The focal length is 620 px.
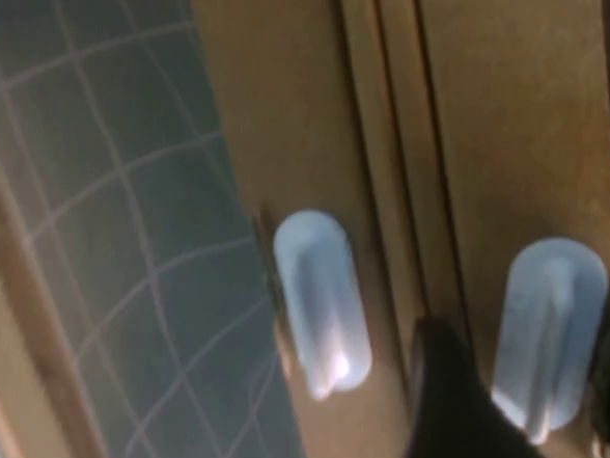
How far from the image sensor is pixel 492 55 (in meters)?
0.097

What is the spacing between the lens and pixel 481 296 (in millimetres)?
111

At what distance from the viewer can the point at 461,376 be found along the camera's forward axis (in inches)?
3.50

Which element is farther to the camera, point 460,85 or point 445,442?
point 460,85

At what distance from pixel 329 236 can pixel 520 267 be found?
0.107 ft

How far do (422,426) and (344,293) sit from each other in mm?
41

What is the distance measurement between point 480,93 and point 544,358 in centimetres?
4.6

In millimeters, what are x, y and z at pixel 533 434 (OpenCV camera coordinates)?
(41, 37, 114)

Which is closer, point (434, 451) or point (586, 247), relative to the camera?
point (434, 451)

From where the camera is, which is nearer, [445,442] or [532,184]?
[445,442]

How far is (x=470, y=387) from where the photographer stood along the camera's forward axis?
0.282 feet

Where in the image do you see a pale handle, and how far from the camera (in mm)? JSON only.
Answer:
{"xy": [548, 327], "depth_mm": 105}

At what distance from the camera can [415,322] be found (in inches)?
4.62

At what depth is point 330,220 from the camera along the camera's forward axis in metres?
0.113

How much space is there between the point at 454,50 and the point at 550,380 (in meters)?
0.057

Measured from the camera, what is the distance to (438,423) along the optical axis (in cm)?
7.7

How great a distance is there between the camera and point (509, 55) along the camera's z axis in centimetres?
9.6

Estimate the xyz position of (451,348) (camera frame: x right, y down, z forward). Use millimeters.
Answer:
(23, 19, 98)
